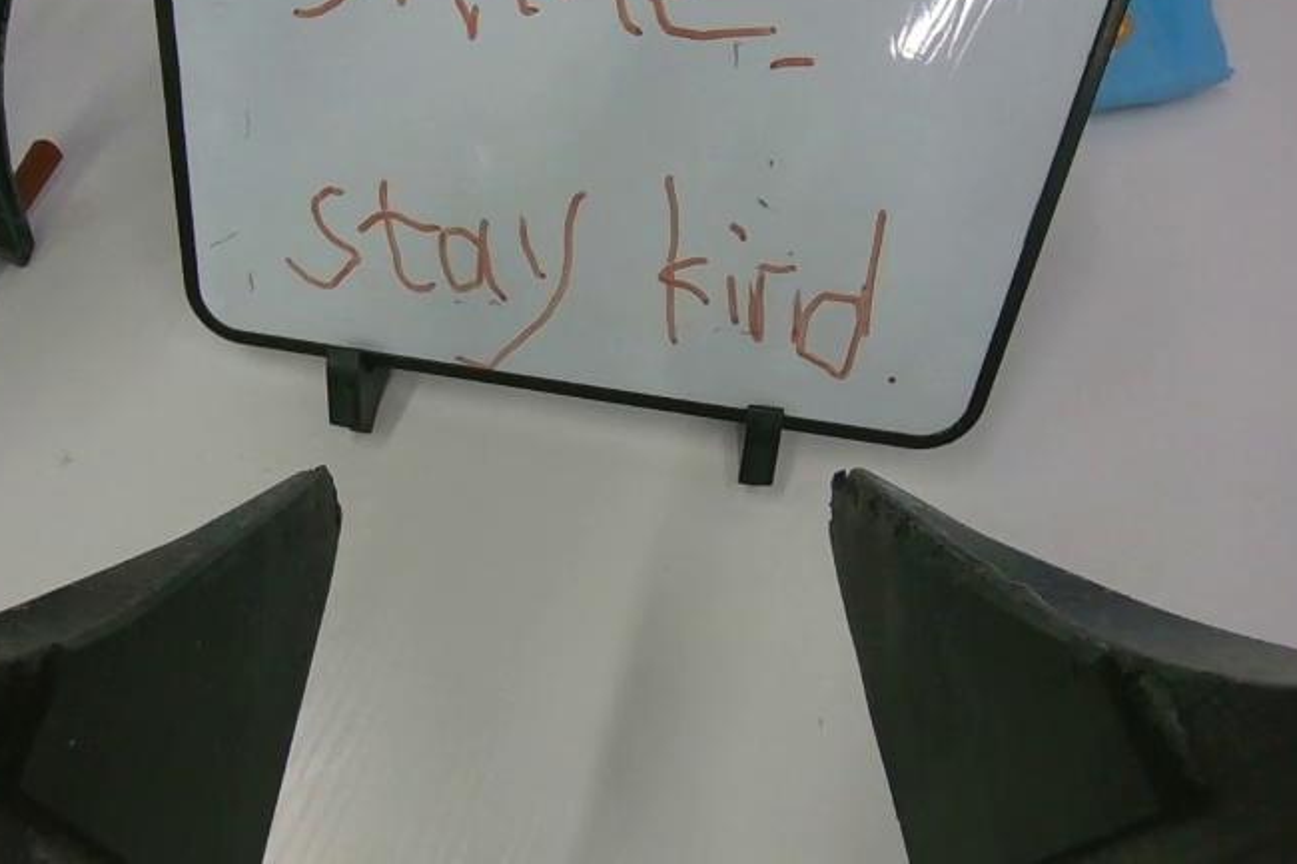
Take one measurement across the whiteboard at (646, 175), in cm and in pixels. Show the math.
Actual size ~ 29.6 cm
Edge pixels: (176, 175), (1062, 175)
Size in pixels = 1062 - 176 = 886 px
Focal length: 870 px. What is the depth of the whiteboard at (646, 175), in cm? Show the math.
Depth = focal length * actual size / size in pixels = 870 * 29.6 / 886 = 29.1 cm
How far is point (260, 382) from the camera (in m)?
0.346
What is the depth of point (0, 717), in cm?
6.5
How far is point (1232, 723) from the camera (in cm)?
5.6
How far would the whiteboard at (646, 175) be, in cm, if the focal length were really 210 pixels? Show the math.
Depth = focal length * actual size / size in pixels = 210 * 29.6 / 886 = 7.0 cm
